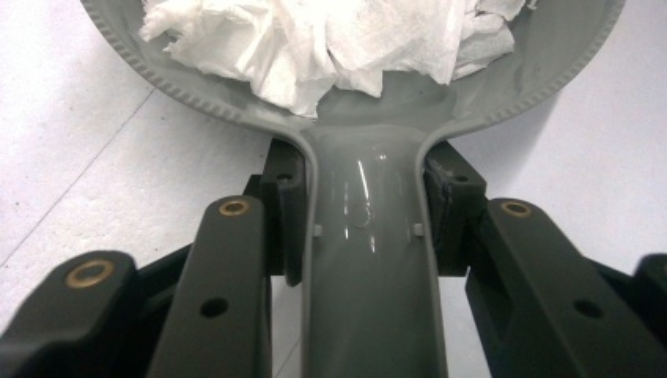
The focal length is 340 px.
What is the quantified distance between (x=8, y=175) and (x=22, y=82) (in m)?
0.034

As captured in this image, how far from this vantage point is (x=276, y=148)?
0.304 ft

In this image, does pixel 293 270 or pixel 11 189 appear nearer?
pixel 293 270

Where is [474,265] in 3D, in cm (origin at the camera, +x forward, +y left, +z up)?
(7.6, -3.2, -1.7)

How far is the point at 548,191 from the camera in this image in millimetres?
121

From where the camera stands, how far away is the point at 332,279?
77mm

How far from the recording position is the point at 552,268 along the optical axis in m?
0.057

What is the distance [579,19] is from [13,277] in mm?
189

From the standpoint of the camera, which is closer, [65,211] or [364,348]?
[364,348]

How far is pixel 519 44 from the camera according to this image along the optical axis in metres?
0.111

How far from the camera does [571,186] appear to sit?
122mm

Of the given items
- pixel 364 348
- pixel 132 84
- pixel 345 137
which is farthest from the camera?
pixel 132 84

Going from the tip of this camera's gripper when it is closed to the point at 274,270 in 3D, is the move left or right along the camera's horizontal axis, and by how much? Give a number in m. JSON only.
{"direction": "left", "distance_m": 0.019}

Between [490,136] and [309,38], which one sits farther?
[490,136]

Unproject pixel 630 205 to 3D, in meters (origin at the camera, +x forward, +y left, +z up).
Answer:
(0.121, -0.106, -0.006)

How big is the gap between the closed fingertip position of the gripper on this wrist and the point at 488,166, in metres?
0.053

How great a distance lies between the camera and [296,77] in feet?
0.336

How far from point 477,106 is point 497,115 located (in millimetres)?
19

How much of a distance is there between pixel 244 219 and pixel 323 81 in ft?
0.176

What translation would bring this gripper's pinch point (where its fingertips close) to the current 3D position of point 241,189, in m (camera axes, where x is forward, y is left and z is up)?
(0.009, 0.036, -0.005)

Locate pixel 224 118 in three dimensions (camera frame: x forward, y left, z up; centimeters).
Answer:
(8.6, 2.8, 1.8)

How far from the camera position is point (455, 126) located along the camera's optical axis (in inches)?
3.46

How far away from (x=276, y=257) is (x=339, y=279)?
0.054 feet

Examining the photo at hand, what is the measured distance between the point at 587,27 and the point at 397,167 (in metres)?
0.067

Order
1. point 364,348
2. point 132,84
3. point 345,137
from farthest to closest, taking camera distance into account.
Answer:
1. point 132,84
2. point 345,137
3. point 364,348

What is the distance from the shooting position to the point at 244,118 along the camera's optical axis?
87mm

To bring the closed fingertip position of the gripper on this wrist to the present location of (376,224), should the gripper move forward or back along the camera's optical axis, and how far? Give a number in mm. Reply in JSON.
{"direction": "back", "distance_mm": 25}
